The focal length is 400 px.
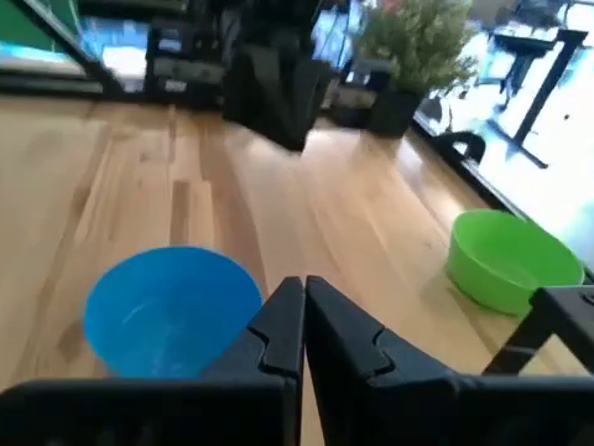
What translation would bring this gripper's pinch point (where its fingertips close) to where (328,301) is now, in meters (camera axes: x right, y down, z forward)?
(0.004, -0.002, -0.023)

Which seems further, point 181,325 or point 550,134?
point 550,134

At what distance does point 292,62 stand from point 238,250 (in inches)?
7.37

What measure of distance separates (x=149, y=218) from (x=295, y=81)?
22.0cm

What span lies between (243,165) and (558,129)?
153.00 inches

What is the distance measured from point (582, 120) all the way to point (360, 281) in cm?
429.2

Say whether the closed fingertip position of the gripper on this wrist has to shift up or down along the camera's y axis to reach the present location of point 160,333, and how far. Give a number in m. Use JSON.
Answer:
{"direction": "down", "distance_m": 0.065}

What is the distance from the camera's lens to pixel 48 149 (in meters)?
0.48

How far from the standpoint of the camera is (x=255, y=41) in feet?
0.94

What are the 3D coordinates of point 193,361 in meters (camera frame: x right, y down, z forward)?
(-0.075, 0.100, 0.284)

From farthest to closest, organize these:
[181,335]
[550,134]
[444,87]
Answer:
[550,134] > [444,87] > [181,335]

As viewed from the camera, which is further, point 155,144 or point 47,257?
point 155,144

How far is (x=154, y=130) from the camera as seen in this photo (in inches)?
22.08

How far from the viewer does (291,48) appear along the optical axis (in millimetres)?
290

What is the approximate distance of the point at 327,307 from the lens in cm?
8.3

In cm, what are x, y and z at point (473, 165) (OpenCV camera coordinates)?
(26.2, -8.6, 61.5)

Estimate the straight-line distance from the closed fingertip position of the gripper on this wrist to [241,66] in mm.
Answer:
206

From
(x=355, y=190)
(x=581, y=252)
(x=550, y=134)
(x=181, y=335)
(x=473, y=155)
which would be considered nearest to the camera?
(x=181, y=335)

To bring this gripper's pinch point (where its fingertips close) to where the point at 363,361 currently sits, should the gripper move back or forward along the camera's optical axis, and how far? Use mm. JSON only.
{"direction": "back", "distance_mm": 47}

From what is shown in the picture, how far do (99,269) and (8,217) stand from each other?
120 mm

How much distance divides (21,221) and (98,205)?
72 millimetres

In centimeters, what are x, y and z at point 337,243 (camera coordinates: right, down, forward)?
(4.2, 2.2, 43.0)

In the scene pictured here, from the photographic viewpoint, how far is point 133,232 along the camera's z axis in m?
0.39

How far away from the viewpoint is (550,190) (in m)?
2.64

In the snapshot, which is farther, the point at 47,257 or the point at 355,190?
the point at 355,190

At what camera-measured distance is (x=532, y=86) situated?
11.441 feet

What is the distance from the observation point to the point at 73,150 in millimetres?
484
